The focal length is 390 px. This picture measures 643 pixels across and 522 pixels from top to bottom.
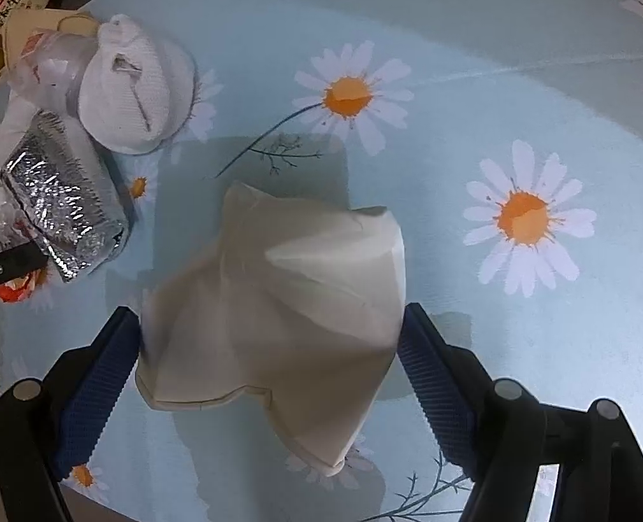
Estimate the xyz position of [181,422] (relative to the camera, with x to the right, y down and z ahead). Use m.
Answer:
(-0.070, 0.087, 0.184)

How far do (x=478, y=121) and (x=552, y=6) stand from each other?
0.085m

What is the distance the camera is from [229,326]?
99 mm

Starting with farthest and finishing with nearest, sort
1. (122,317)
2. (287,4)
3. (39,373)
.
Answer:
(39,373), (287,4), (122,317)

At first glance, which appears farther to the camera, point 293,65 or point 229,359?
point 293,65

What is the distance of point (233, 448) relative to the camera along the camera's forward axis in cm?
17.5

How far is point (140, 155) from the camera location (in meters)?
0.211

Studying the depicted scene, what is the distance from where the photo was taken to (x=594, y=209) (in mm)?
136

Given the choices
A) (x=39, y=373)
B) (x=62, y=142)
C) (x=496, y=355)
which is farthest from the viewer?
(x=39, y=373)

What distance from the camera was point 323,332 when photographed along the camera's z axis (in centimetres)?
10.1

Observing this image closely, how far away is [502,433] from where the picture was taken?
65 millimetres

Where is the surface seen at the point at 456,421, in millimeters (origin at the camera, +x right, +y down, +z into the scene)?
(31, 36, 79)

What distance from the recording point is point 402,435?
15.3cm

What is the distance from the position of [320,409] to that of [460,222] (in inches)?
3.69

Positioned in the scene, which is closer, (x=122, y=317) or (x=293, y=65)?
(x=122, y=317)

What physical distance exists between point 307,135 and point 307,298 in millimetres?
106

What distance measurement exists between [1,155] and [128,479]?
23.6 centimetres

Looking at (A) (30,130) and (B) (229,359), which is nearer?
(B) (229,359)

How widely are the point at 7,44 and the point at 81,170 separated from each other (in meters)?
0.175

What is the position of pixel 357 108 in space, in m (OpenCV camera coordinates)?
(0.018, -0.070, 0.172)

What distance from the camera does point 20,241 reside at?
0.214 metres

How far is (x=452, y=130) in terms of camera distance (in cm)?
15.8

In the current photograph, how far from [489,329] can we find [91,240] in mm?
187
